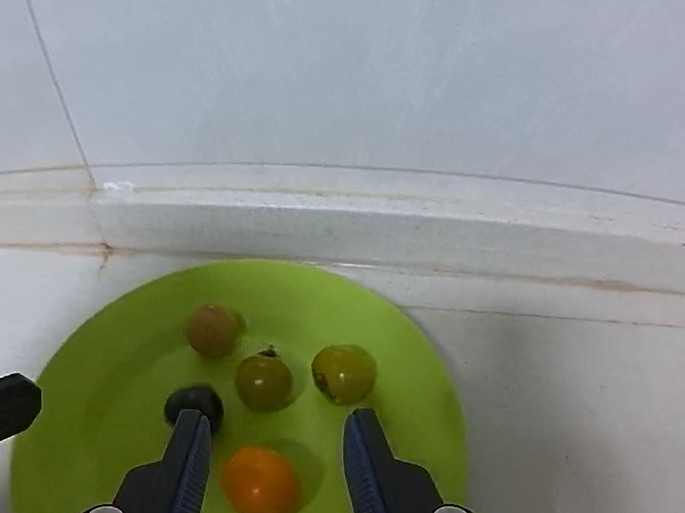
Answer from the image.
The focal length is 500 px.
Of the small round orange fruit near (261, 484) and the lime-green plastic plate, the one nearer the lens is the small round orange fruit.
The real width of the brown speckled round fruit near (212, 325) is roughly 2.7 centimeters.
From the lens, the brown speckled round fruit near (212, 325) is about 25.6 centimeters away.
